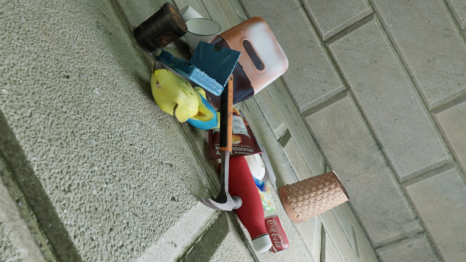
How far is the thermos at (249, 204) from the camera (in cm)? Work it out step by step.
Edges: (232, 157), (262, 252)
True span parallel to the image plane ≈ 24.7 cm
Apparent span = √((262 - 232)² + (252 - 157)²) = 100 px
Focal length ≈ 330 px
Depth = focal length · true span / apparent span = 330 · 24.7 / 100 = 81.5 cm
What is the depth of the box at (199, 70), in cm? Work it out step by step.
Edges: (162, 50), (227, 83)
True span parallel to the image plane ≈ 17.2 cm
Apparent span = √((227 - 162)² + (83 - 50)²) = 73 px
Depth = focal length · true span / apparent span = 330 · 17.2 / 73 = 77.8 cm
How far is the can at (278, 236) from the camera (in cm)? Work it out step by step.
Edges: (269, 216), (281, 252)
True span parallel to the image plane ≈ 10.5 cm
Apparent span = √((281 - 269)² + (252 - 216)²) = 38 px
Depth = focal length · true span / apparent span = 330 · 10.5 / 38 = 91.2 cm
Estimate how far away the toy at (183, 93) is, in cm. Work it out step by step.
Edges: (150, 82), (220, 121)
True span parallel to the image plane ≈ 18.6 cm
Apparent span = √((220 - 150)² + (121 - 82)²) = 80 px
Depth = focal length · true span / apparent span = 330 · 18.6 / 80 = 76.7 cm
